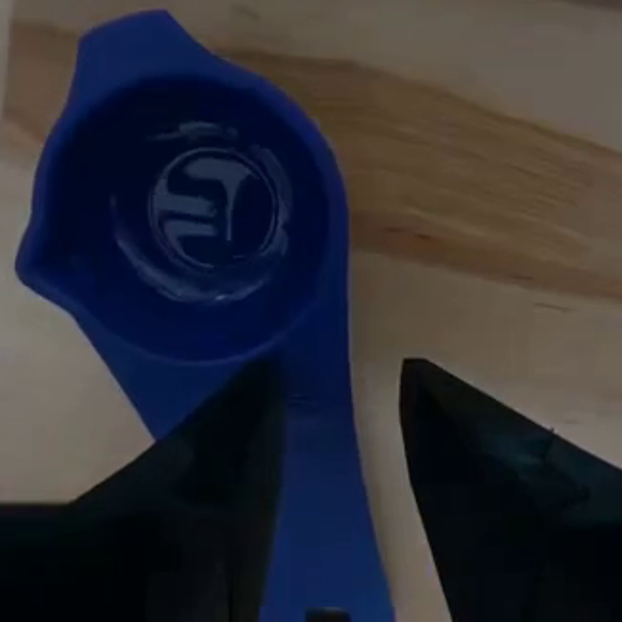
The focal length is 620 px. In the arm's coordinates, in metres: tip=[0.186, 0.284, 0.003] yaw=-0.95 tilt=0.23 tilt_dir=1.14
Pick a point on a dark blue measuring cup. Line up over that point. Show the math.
Dark blue measuring cup: at (186, 248)
Where the gripper would land: (354, 362)
Error right in the picture ≈ -0.033 m
Error up in the picture ≈ 0.025 m
Picture right, in the arm's axes = (cos(yaw), sin(yaw)) = (cos(-0.95), sin(-0.95)) = (0.582, -0.813)
Picture up, in the arm's axes = (-sin(yaw), cos(yaw)) = (0.813, 0.582)
Move = error right * picture right + error up * picture up = -0.033 * (0.582, -0.813) + 0.025 * (0.813, 0.582) = (0.001, 0.041) m
New position = tip + move = (0.186, 0.284) + (0.001, 0.041) = (0.187, 0.325) m
Length of the move = sqrt(0.001^2 + 0.041^2) = 0.041 m
Lined up to begin with (within 0.02 m)? 0.041 >= 0.02, so no
